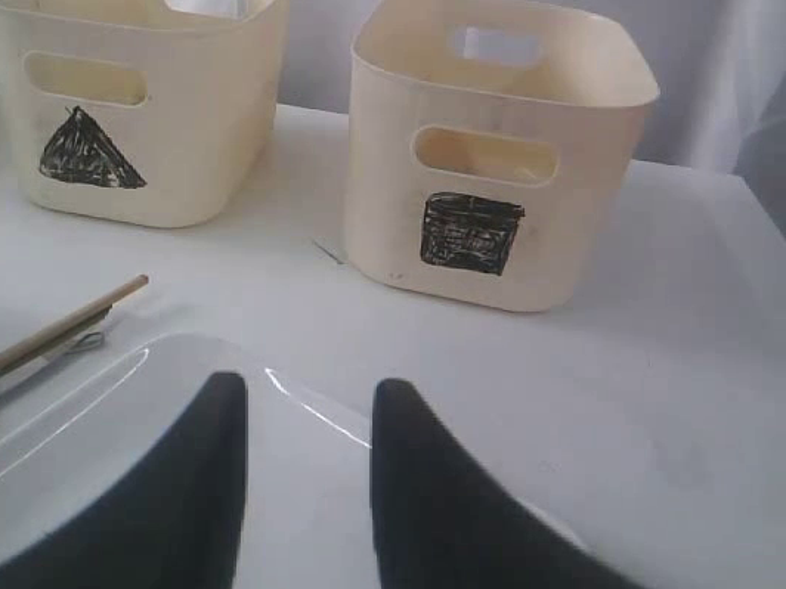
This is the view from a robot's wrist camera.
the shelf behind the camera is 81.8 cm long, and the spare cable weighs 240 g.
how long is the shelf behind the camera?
the shelf behind the camera is 81.8 cm long.
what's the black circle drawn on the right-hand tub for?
the mark on the right-hand tub is actually a scribbled black square, not a circle, and the photo doesn't show what it's for.
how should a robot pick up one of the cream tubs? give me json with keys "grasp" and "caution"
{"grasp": "pinch the upper wall or hook a finger through the handle slot", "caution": "squeeze gently so the thin wall doesn't flex, and keep it level while lifting"}
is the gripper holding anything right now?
no, nothing between the fingers
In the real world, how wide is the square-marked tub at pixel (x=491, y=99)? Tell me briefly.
Maybe 5.7 in.
